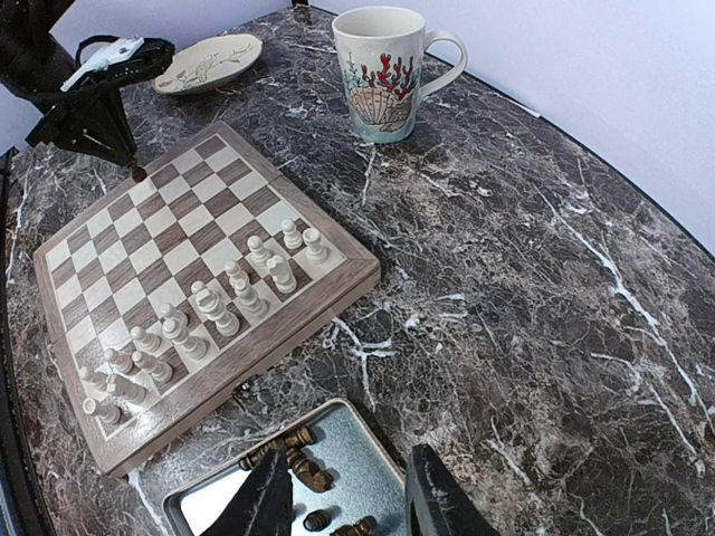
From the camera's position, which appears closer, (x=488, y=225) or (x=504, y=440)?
(x=504, y=440)

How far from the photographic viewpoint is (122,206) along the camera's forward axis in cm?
37.1

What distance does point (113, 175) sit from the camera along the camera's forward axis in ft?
1.465

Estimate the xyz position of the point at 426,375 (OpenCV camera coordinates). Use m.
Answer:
(0.060, 0.081, 0.281)

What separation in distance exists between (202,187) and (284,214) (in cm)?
10.3

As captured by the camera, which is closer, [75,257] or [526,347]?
[526,347]

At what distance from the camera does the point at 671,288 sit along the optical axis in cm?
29.2

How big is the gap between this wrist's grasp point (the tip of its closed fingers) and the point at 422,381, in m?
0.197

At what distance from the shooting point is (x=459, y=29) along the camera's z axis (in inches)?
19.10

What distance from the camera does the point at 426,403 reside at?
0.269 metres

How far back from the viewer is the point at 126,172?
44.6 cm

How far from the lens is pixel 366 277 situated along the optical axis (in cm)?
30.5

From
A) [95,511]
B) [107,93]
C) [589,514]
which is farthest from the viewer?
[107,93]

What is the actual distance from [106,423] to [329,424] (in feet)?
0.593

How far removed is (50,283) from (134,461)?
0.218 metres

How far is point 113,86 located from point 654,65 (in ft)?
1.738

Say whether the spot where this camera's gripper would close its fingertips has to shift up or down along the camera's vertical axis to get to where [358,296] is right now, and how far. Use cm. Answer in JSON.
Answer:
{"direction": "up", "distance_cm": 2.9}

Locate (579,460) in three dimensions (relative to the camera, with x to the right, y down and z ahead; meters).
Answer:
(0.177, 0.146, 0.229)

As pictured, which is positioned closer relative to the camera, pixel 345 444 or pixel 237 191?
pixel 345 444

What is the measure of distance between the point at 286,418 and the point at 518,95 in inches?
20.04

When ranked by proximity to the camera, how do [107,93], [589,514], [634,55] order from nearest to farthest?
[589,514], [107,93], [634,55]

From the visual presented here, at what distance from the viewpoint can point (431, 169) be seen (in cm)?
39.5

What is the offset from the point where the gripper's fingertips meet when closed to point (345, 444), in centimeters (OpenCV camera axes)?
(-0.1, 7.5, 16.4)

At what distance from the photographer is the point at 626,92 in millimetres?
332

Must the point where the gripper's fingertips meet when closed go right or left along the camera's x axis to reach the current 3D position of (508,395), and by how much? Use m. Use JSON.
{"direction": "right", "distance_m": 0.123}

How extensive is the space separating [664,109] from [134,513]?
648mm

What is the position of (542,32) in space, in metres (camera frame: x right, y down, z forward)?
(0.248, -0.300, 0.380)
